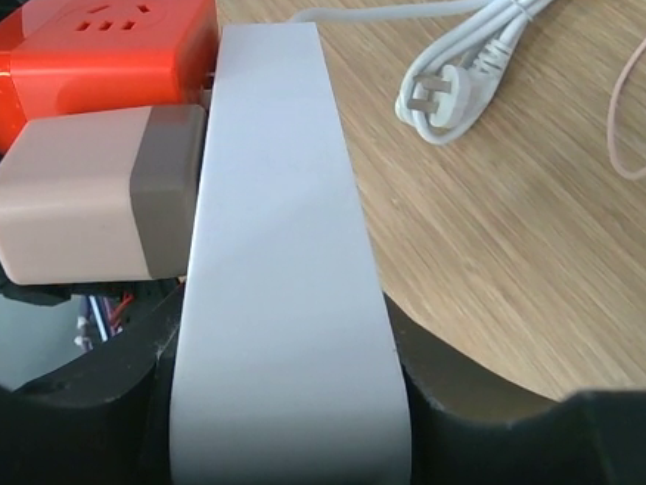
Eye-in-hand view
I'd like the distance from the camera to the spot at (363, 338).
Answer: 0.082 meters
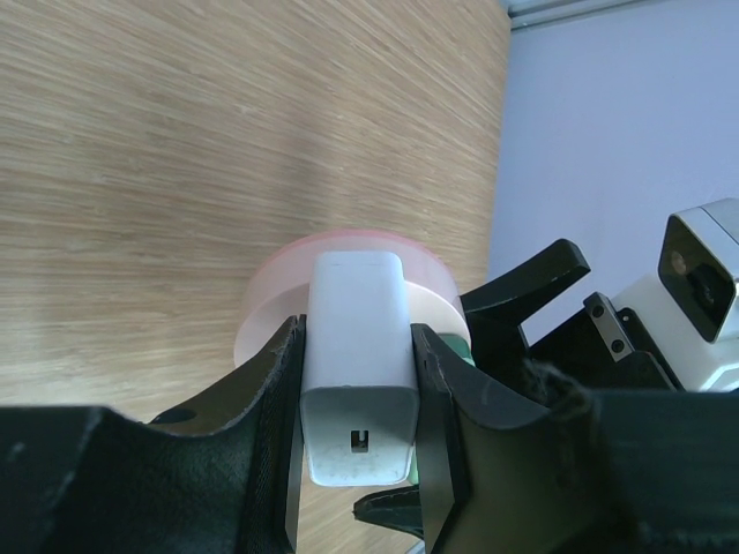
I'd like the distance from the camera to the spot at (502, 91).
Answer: 0.631 meters
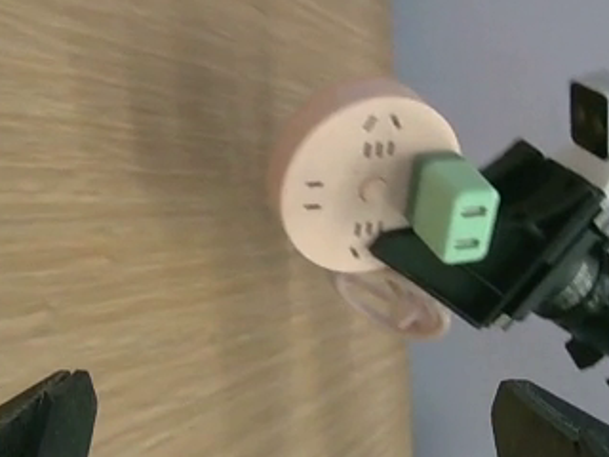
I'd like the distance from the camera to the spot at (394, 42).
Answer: 0.838 meters
